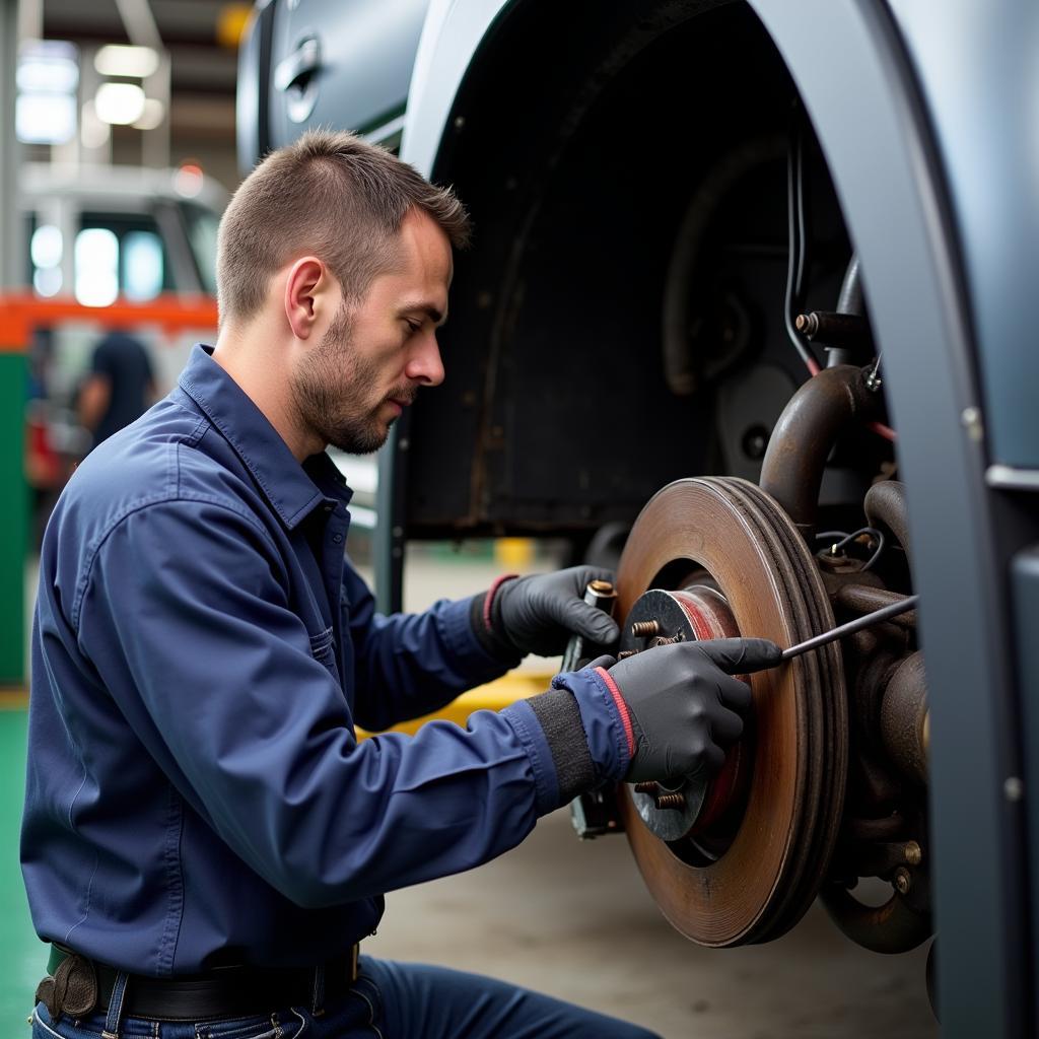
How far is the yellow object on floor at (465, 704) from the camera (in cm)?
225.0
